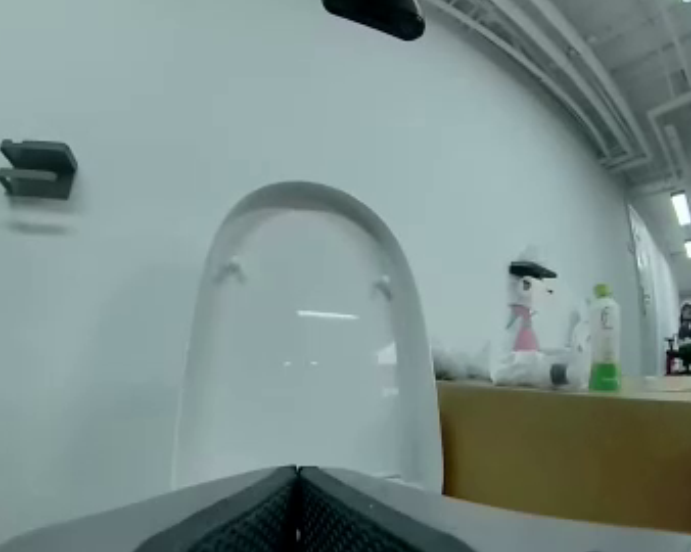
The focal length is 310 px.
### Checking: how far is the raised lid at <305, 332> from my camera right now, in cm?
48.1cm

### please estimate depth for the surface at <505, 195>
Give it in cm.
154.0cm

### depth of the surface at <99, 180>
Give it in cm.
62.0cm

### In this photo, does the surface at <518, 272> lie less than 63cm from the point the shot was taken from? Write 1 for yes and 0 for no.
0

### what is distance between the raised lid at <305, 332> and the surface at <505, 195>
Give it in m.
1.481m

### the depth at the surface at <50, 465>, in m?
0.416m

